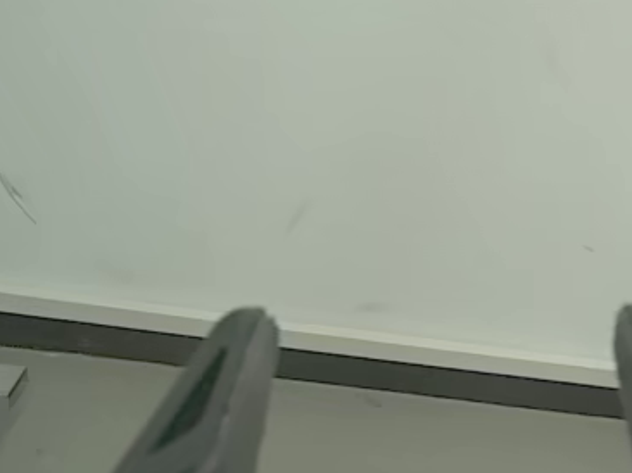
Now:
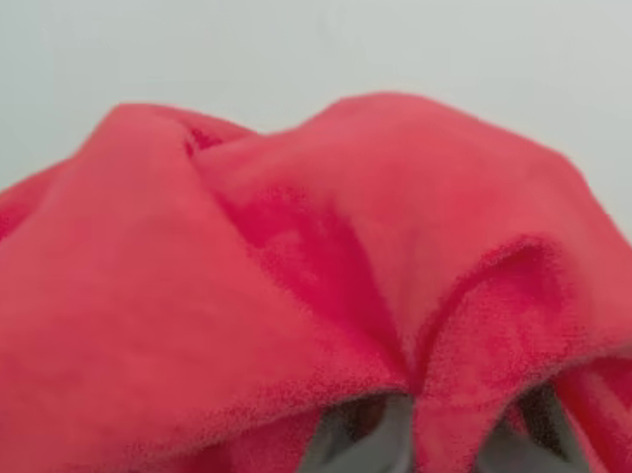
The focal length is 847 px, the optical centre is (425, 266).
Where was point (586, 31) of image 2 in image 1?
out of view
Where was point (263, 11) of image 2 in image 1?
[501, 31]
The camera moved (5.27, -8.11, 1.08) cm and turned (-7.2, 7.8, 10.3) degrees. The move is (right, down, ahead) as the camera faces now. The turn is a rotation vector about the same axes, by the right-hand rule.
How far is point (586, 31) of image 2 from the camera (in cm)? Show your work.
Same point in image 1: out of view, so can't triangulate
Depth by eye: about 72.7 cm
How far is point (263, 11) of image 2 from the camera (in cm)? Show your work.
Same point in image 1: (501, 31)
Lens distortion: small
Corrected for the turn = (501, 31) rotated by (7.2, -7.8, -10.3) degrees = (332, -88)
Parallax in y = -88 - 11 = -99 px
Pixels from centre = -88 - 266 = -354 px
Depth = (focal length * move down - pixels from centre * move ahead) / parallax = (847 * (-8.11) - (-354) * 1.08) / (-99) = (-6869.17 - (-382.32)) / (-99) = -6486.85 / (-99) = 65.5 cm
